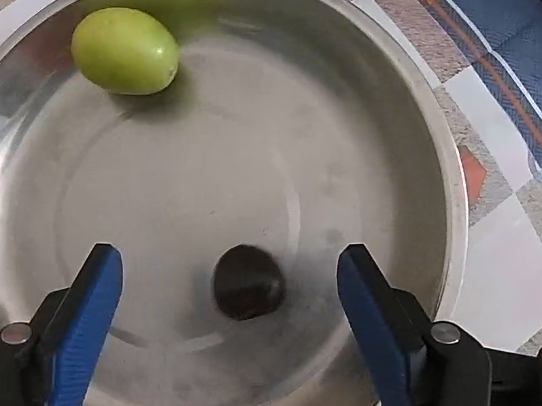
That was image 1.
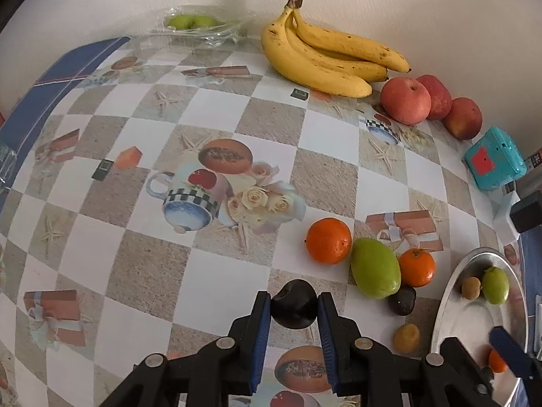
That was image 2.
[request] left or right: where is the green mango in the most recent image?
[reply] Right.
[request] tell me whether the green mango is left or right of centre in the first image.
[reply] Left.
